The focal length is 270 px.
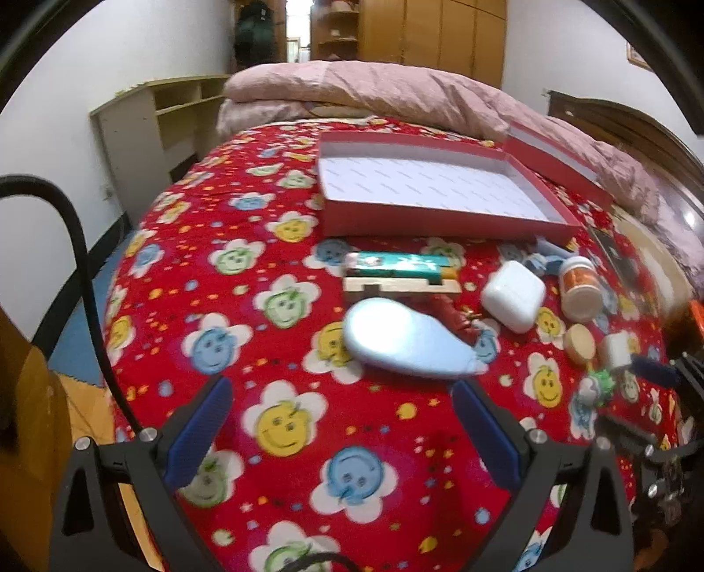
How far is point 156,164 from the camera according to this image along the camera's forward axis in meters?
0.932

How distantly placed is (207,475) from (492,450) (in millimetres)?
123

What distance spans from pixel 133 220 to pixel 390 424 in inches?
63.51

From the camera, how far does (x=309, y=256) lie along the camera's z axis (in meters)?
0.191

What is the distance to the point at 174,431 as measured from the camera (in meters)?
0.067

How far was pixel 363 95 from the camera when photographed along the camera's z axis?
60.7cm

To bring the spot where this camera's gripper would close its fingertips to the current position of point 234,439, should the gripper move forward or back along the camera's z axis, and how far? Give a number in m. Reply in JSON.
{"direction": "back", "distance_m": 0.018}

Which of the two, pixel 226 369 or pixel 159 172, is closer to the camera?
pixel 226 369

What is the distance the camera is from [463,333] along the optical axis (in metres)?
0.144

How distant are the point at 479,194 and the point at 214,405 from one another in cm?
31.7

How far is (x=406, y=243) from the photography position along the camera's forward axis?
20.4 centimetres

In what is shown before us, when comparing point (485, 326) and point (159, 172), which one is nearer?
point (485, 326)

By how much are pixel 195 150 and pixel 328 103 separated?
1.680 m

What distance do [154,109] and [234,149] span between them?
3.108 feet

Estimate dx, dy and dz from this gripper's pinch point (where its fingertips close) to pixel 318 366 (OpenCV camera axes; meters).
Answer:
(-0.012, 0.001, 0.013)

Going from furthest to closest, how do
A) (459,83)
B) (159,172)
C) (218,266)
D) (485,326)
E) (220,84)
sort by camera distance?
1. (220,84)
2. (159,172)
3. (459,83)
4. (218,266)
5. (485,326)

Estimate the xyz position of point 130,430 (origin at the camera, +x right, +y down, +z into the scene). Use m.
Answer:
(-0.121, 0.075, 0.106)

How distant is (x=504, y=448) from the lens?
0.208 ft

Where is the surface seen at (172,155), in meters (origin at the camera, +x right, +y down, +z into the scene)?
(-1.172, -1.011, 1.411)

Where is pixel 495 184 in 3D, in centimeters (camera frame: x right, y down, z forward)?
(20.4, -15.4, 28.9)

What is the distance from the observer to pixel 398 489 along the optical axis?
0.336ft

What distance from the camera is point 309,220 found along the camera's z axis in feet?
0.706

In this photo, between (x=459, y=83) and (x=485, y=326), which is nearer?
(x=485, y=326)

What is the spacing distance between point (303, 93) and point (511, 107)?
680 mm

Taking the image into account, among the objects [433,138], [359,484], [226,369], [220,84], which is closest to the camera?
[359,484]

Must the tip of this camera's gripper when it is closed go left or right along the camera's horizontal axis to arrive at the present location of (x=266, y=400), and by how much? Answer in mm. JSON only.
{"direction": "left", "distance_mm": 38}

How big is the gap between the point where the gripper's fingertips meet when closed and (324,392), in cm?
1.6
